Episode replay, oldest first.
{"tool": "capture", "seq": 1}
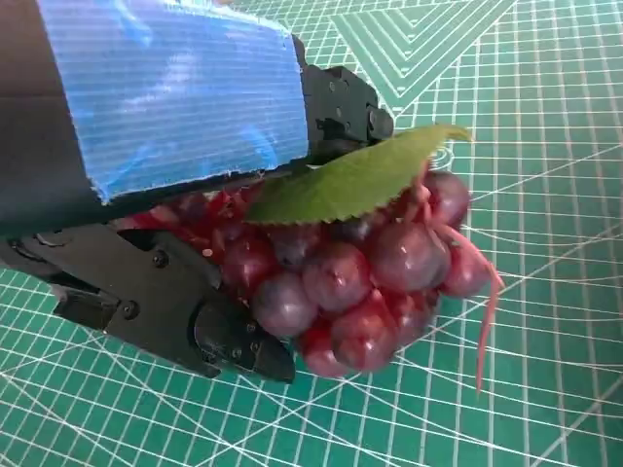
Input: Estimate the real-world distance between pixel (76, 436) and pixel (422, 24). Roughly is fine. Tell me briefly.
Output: It's about 281 millimeters.
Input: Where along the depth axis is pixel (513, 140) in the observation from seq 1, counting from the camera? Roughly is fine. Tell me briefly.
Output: 170 millimeters from the camera.
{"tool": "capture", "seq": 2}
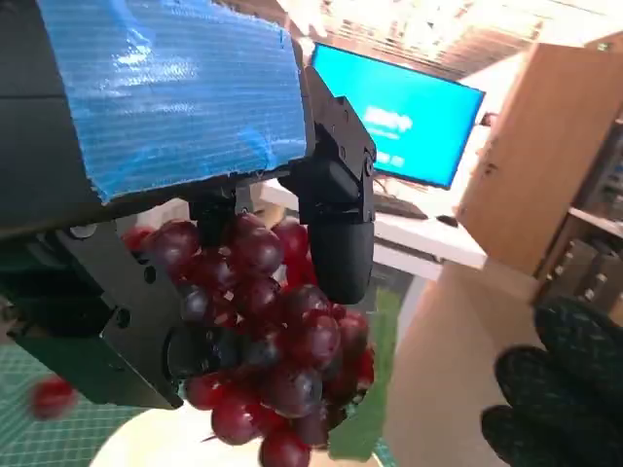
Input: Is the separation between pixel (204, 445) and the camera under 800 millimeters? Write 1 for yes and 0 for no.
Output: 1
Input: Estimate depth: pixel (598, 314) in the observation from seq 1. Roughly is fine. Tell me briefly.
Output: Maybe 122 millimeters.
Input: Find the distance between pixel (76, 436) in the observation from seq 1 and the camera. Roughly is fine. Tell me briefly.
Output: Roughly 141 millimeters.
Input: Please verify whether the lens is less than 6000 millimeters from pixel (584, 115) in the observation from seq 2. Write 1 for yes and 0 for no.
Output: 1
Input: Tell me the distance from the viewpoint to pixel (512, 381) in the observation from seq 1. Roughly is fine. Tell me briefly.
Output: 117 millimeters.
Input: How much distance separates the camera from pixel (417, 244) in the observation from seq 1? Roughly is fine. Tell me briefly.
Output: It's 100 millimeters away.
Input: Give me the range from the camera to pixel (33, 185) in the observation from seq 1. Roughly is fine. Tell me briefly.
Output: The depth is 47 millimeters.
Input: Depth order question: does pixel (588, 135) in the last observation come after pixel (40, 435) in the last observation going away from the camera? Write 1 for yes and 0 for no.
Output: 1
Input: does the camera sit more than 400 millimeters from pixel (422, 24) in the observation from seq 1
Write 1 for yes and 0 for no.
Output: 0
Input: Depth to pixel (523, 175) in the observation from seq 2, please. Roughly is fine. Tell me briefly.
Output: 3166 millimeters, roughly.
